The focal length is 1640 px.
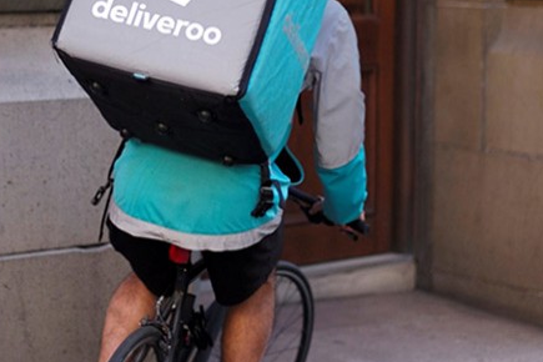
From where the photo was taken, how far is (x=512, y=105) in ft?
25.3

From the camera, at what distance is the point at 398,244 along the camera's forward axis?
328 inches

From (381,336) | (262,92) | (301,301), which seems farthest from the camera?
(381,336)

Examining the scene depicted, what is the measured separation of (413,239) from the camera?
8295 millimetres

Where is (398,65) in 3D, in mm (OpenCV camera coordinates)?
(632, -573, 8156)

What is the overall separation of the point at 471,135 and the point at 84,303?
10.1ft

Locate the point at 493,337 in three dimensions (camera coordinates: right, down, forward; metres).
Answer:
(1.02, 0.72, 7.50)

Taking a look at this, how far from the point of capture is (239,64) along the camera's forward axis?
13.0 ft

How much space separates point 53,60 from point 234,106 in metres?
1.58

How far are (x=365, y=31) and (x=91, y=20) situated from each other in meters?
4.04

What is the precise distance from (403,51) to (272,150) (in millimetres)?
4072

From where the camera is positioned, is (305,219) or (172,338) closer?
(172,338)

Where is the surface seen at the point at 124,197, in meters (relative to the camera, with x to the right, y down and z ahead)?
(-0.39, 0.04, 4.38)

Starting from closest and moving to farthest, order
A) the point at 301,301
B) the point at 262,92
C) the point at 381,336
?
the point at 262,92, the point at 301,301, the point at 381,336

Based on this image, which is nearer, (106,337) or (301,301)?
(106,337)

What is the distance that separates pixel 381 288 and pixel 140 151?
4005 mm

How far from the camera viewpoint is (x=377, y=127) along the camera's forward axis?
814 cm

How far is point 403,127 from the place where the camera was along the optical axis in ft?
26.9

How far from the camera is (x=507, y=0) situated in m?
7.80

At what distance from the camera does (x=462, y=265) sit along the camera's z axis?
8.05 meters

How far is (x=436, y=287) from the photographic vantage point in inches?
324

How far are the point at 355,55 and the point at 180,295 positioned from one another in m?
0.83

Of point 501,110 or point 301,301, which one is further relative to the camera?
point 501,110
